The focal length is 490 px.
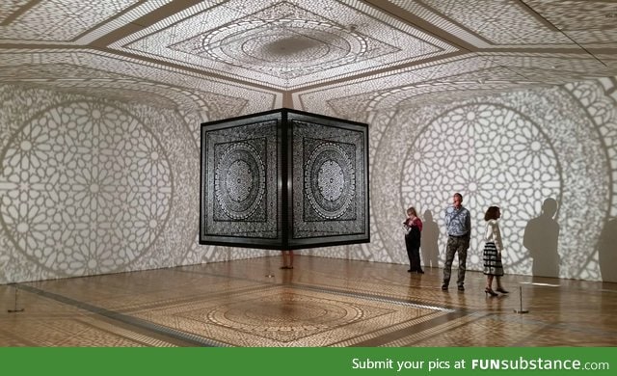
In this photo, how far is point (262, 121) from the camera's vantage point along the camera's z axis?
3.42 meters

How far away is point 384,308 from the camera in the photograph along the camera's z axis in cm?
480

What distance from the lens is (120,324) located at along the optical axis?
13.6 ft

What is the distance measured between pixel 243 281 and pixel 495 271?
323 centimetres

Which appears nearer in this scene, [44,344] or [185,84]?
[44,344]

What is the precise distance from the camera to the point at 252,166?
354 centimetres

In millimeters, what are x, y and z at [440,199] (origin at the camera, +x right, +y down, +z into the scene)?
(2169, 183, 7996)

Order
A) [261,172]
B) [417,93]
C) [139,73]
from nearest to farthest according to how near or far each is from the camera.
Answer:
[261,172] → [139,73] → [417,93]

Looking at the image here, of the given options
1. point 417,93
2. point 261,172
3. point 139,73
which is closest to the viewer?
point 261,172

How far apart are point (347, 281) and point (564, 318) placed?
287 centimetres

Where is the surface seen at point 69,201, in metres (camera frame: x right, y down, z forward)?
(-3.45, 0.20, 7.00)

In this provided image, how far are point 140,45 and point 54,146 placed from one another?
269 centimetres

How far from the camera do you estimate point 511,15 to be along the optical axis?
13.7 feet

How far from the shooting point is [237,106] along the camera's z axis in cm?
793

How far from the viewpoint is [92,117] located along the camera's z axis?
7262 mm

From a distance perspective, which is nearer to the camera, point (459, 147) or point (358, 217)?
point (358, 217)

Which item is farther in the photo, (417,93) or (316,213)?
(417,93)

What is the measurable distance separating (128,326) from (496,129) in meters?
5.86

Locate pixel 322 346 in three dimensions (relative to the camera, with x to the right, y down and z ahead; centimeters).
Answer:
(10, 113, 346)

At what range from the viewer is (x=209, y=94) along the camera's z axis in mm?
7238

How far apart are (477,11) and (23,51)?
14.7ft

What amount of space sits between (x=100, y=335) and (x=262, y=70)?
12.3 ft

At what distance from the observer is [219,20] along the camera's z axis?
4457 millimetres
